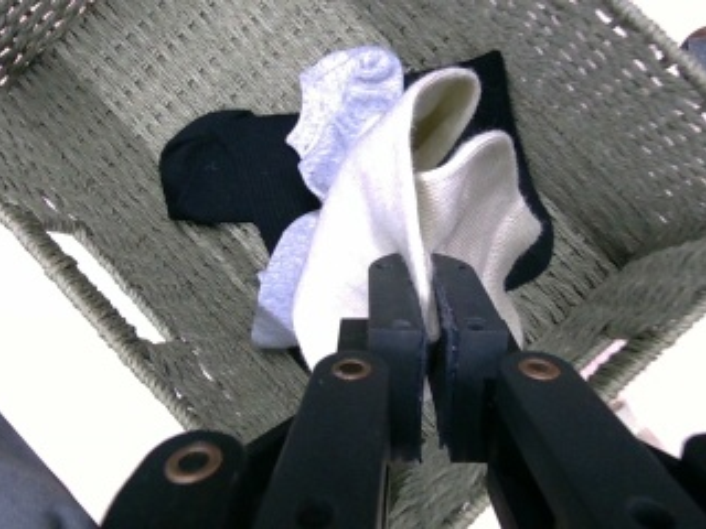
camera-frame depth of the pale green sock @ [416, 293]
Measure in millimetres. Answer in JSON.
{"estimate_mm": null}
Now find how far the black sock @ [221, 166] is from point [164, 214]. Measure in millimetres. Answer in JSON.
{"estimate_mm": 55}
